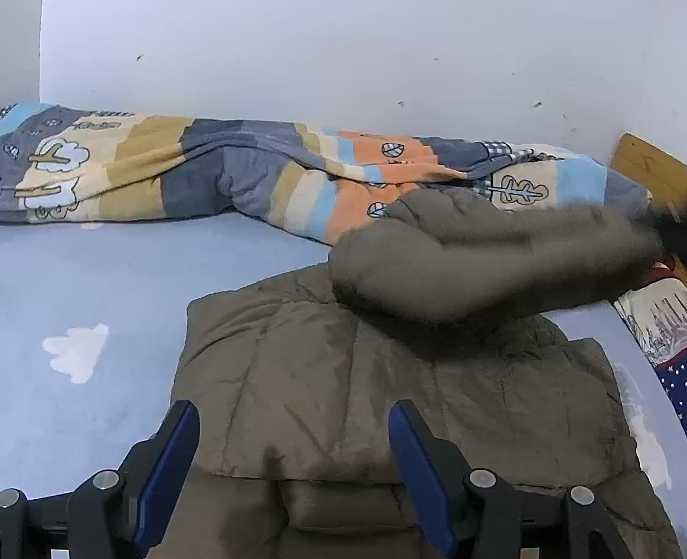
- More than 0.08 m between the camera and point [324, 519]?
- yes
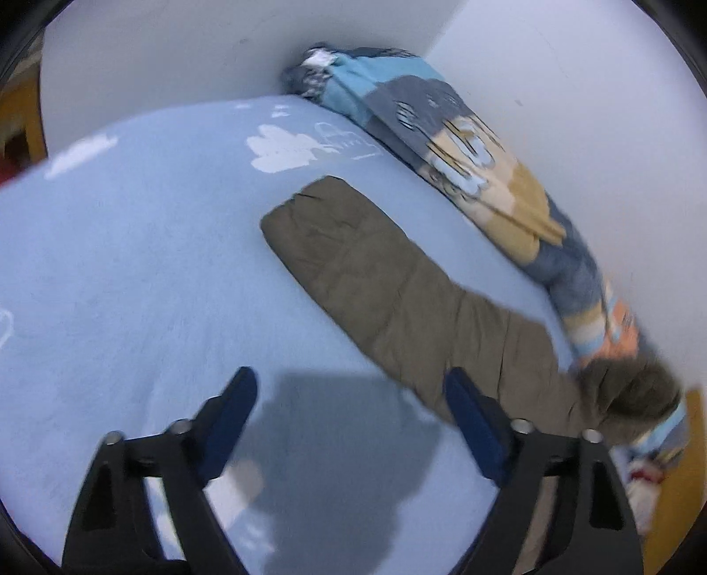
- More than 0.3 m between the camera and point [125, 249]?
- no
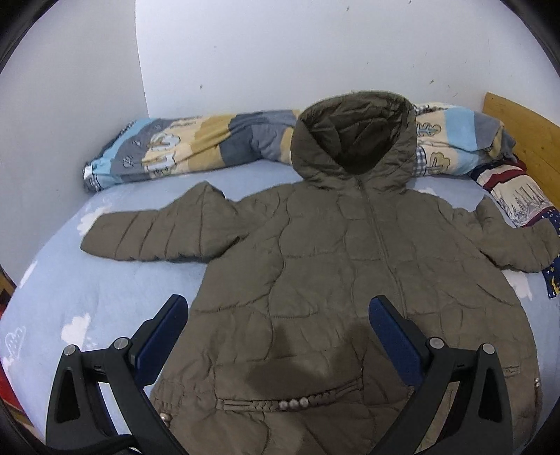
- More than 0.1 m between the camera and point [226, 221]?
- yes
